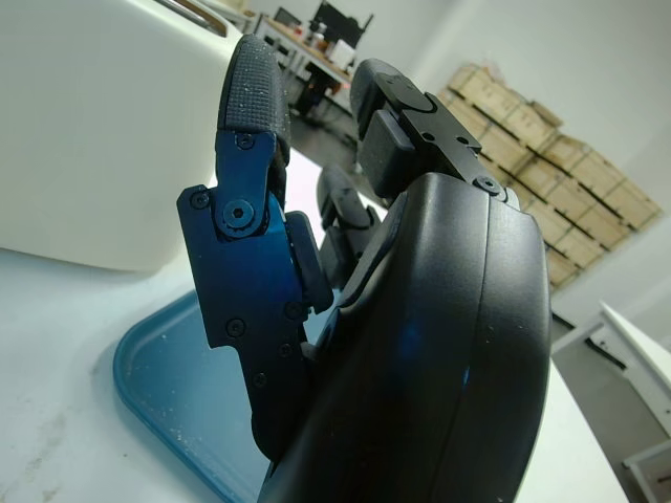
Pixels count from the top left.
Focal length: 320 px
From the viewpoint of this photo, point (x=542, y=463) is 0.35 m away.
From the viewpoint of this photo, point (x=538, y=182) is 2.92 m away.
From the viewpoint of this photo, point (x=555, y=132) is 2.89 m away.
